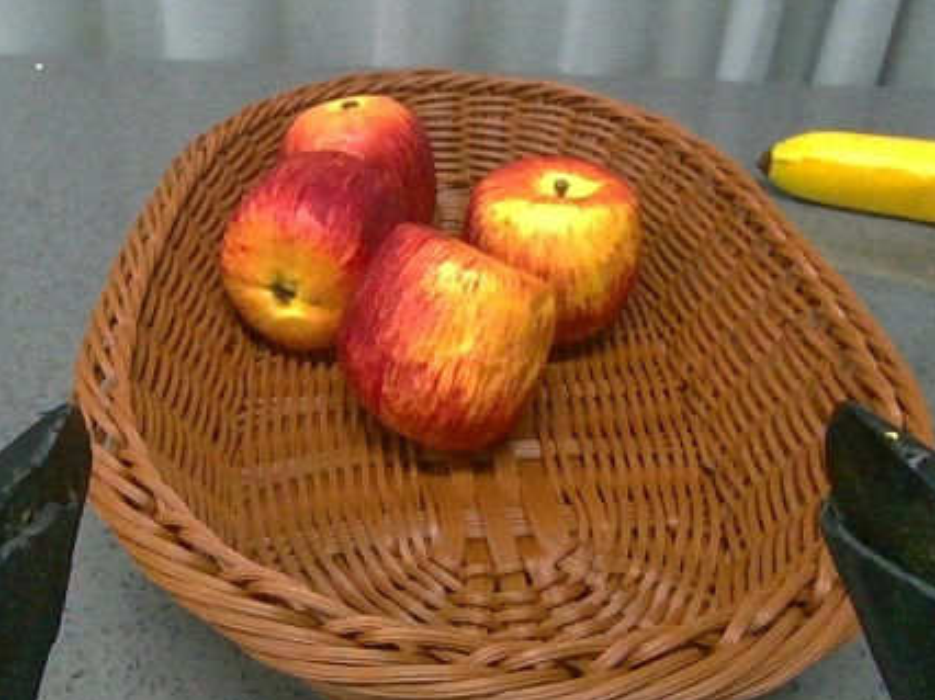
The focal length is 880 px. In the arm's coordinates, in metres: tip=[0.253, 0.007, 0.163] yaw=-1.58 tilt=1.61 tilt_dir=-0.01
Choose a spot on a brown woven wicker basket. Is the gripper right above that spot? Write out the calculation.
Brown woven wicker basket: pixel (611, 573)
Spot straight below the gripper: below the picture
Error right in the picture ≈ 0.065 m
Error up in the picture ≈ 0.097 m
Picture right, in the arm's axes = (cos(yaw), sin(yaw)) = (cos(-1.58), sin(-1.58)) = (-0.009, -1.000)
Picture up, in the arm's axes = (-sin(yaw), cos(yaw)) = (1.000, -0.009)
Move = error right × picture right + error up × picture up = 0.065 × (-0.009, -1.000) + 0.097 × (1.000, -0.009) = (0.096, -0.066) m
Target = tip + move = (0.253, 0.007) + (0.096, -0.066) = (0.349, -0.059) m
Length of the move = √(0.096² + (-0.066)²) = 0.116 m
Lined up (within 0.02 m)? 0.116 ≥ 0.02, so no
